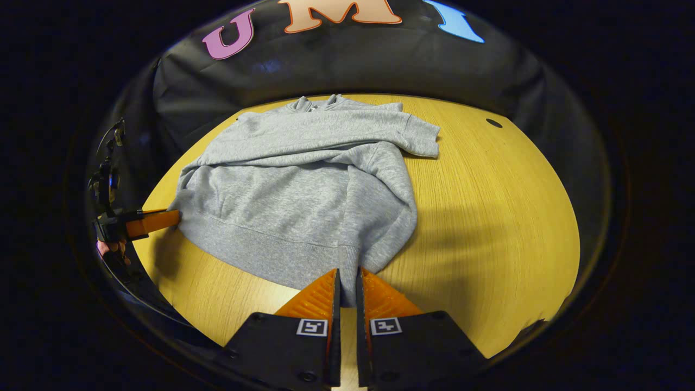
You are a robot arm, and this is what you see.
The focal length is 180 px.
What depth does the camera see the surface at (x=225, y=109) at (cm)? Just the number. 50.5
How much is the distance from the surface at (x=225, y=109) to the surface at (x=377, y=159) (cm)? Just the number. 74.0
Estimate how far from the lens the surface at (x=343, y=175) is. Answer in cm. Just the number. 21.9
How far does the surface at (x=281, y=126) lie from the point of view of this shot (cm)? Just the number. 30.0
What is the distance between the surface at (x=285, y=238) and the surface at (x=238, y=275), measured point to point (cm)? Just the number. 7.6
